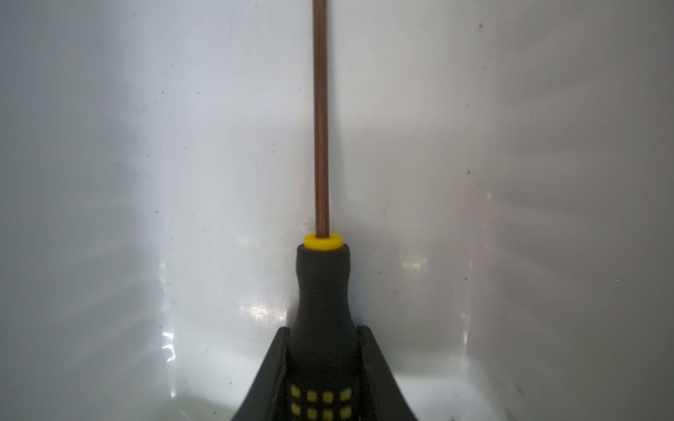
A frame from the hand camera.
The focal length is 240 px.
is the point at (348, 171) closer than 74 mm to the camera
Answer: no
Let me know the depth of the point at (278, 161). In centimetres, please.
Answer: 9.3 cm
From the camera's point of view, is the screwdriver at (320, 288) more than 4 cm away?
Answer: yes
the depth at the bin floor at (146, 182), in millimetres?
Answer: 94 mm
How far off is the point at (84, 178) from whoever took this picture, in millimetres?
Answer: 79 mm
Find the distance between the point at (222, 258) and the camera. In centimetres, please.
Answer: 10.0 cm
